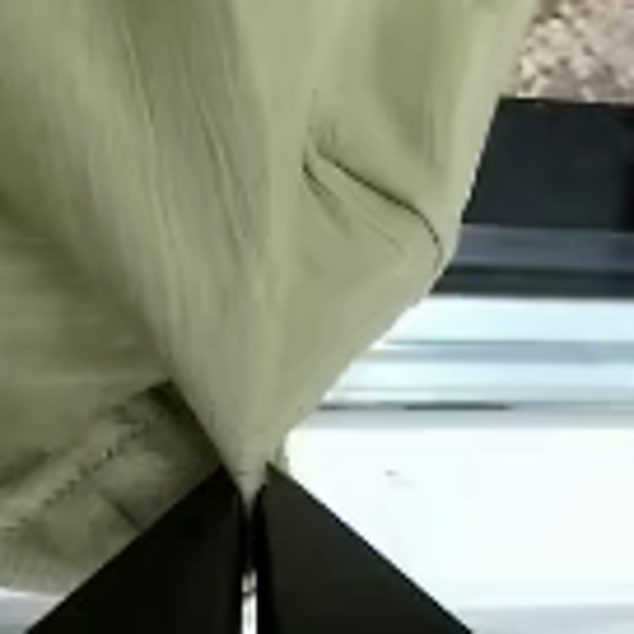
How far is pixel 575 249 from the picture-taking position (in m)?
0.35

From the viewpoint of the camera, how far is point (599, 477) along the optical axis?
1.247 feet

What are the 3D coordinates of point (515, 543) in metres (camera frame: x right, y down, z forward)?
(0.070, 0.080, 0.382)

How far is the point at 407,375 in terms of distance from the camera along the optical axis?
0.35 m

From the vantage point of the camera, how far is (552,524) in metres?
0.38

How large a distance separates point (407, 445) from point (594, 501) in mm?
75

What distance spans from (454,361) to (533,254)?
1.66 inches

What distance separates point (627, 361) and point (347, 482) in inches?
4.02

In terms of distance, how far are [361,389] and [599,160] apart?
0.10 meters

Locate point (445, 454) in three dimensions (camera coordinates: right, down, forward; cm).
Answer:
(4.3, 4.7, 36.4)

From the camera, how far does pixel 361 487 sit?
36.1cm

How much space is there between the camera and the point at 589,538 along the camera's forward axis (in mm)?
388

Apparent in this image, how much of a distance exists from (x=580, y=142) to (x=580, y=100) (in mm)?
13

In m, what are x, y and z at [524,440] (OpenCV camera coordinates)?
(0.070, 0.042, 0.368)

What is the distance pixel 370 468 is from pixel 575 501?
77 mm

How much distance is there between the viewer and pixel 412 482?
1.196ft

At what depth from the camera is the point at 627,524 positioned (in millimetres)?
389

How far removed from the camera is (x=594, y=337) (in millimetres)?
360
